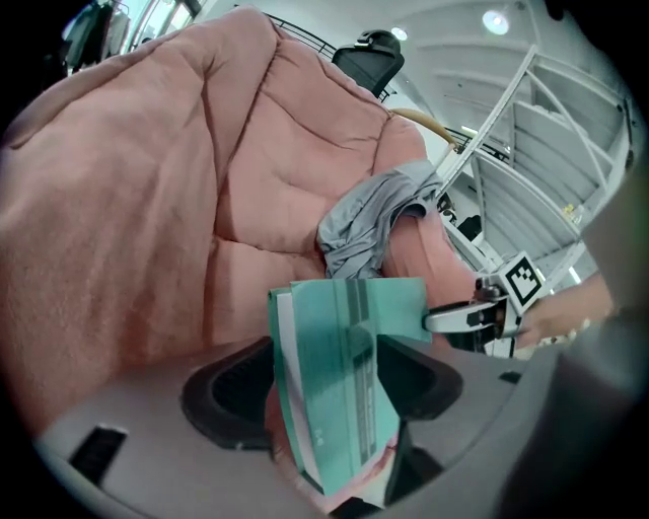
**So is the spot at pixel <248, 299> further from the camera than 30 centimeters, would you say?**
no

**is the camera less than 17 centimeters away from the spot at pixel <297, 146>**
no

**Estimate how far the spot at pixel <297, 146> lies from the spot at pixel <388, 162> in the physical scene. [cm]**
26.0

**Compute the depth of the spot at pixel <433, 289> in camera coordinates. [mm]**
276

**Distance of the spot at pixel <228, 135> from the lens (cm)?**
16.7

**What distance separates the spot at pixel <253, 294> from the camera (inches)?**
7.7

